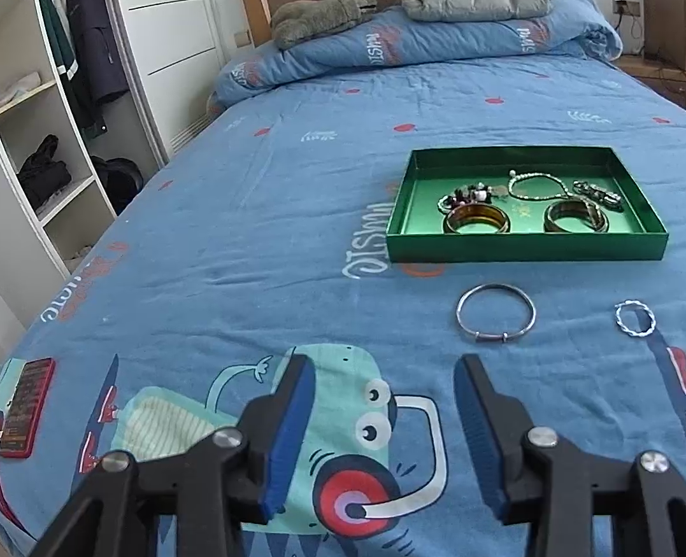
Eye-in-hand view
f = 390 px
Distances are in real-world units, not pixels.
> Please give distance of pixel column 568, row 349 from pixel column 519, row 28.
approx 1297 mm
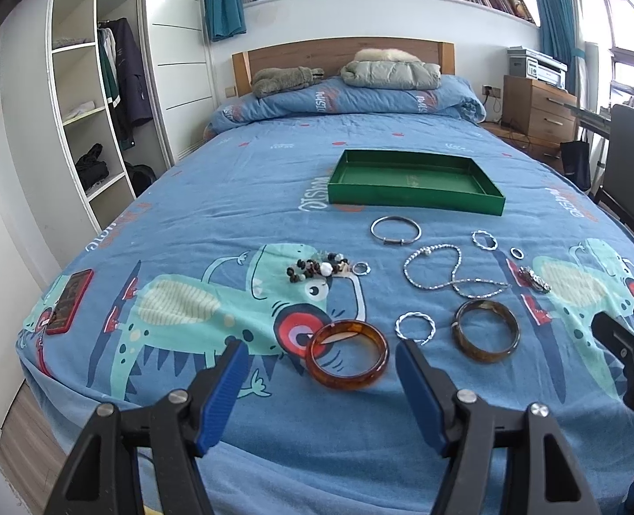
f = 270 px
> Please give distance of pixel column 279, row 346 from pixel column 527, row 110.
approx 2081 mm
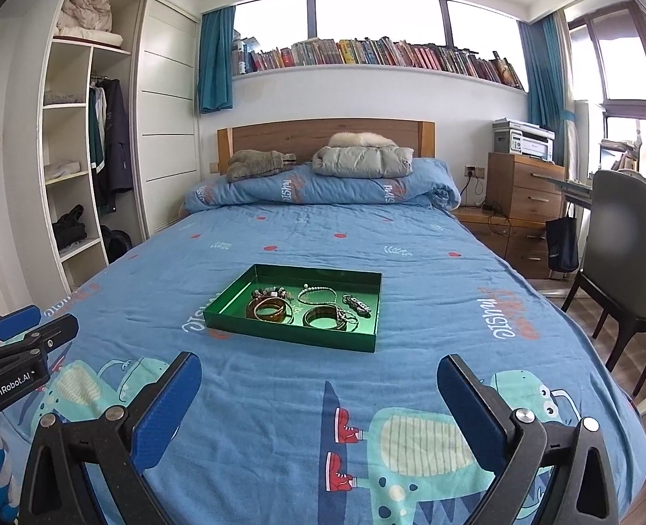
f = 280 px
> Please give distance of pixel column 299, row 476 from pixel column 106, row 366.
approx 381 mm
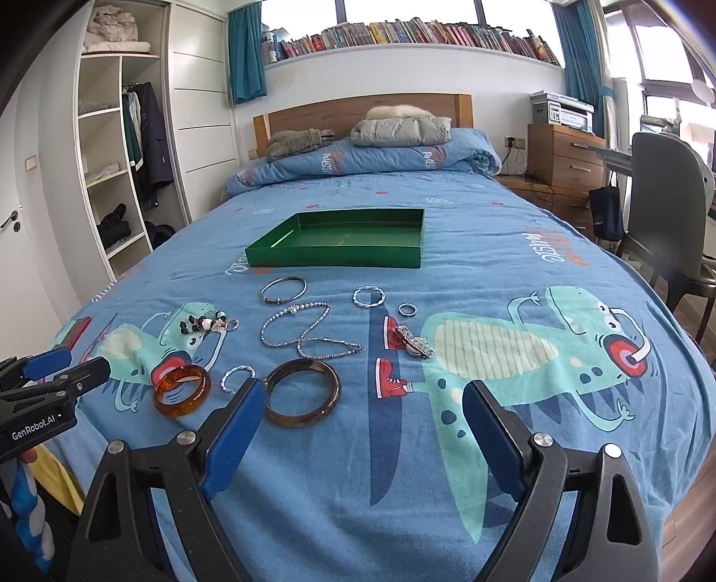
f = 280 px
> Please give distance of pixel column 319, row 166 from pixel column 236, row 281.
approx 1164 mm
